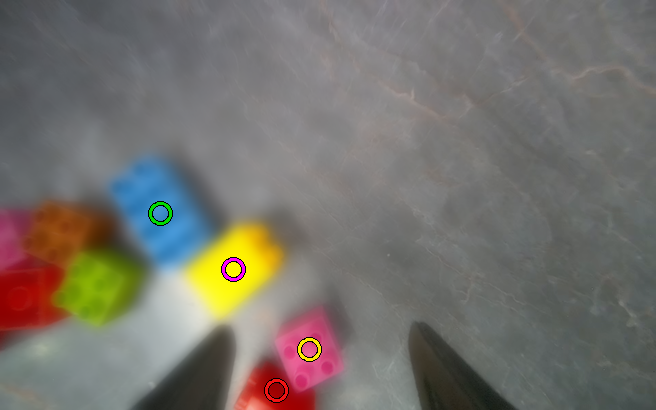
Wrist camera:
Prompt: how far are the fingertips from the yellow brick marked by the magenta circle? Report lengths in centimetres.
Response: 6.0

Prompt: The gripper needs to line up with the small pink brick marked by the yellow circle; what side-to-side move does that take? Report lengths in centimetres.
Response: left: 0.8

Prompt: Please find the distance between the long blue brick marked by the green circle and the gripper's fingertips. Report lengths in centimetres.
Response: 11.7

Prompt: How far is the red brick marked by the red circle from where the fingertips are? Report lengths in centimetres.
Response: 7.1

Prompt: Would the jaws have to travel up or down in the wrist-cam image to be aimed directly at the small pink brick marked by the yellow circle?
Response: down

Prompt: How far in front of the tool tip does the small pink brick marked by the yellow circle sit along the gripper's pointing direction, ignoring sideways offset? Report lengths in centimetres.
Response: 2.3

